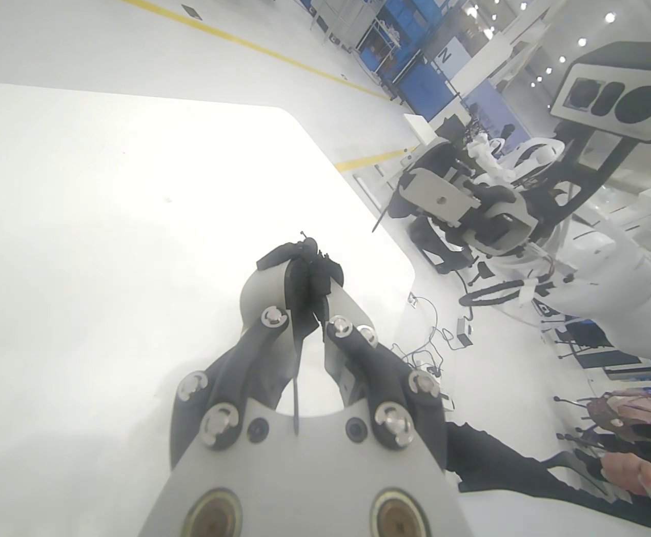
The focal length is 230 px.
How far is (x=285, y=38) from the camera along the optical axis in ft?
9.168

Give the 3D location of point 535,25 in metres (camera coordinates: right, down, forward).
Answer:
(3.743, -4.352, 4.284)

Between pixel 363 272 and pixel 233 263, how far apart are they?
0.287 meters

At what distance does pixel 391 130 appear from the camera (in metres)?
3.891

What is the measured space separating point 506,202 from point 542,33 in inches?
276.23

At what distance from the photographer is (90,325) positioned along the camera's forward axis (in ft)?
0.642

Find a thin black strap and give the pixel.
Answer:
[296,401]

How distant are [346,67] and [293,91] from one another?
2311 mm

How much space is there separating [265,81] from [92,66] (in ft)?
4.521

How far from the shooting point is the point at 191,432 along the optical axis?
59 mm

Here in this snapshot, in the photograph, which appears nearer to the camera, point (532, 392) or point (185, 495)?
point (185, 495)

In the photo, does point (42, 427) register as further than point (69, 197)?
No

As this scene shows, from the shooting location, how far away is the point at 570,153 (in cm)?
18.7

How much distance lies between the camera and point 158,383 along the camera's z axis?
0.207 metres

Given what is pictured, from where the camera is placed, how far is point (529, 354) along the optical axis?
3.056 m

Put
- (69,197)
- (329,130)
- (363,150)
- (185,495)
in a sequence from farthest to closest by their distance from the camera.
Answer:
(363,150) > (329,130) > (69,197) > (185,495)

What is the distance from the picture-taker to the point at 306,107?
2.357 metres

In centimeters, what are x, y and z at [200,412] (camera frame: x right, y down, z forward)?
(-3.6, 4.1, 6.3)
